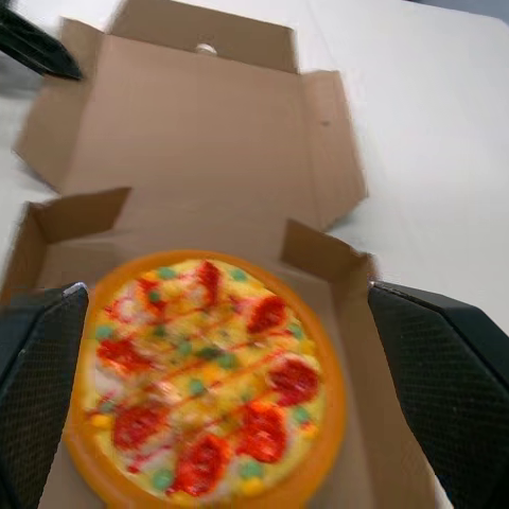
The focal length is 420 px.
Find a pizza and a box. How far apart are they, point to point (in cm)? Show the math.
Pizza: at (203, 403), depth ≈ 23.1 cm
Box: at (75, 238), depth ≈ 29.1 cm
Difference in the image plane ≈ 13.0 cm
Depth difference = 29.1 − 23.1 = 6.0 cm
Total distance = √(difference in the image plane² + depth difference²) = √(13.0² + 6.0²) = 14.3 cm
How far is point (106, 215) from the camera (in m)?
0.289
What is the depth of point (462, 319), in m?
0.073
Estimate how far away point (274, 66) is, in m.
0.463
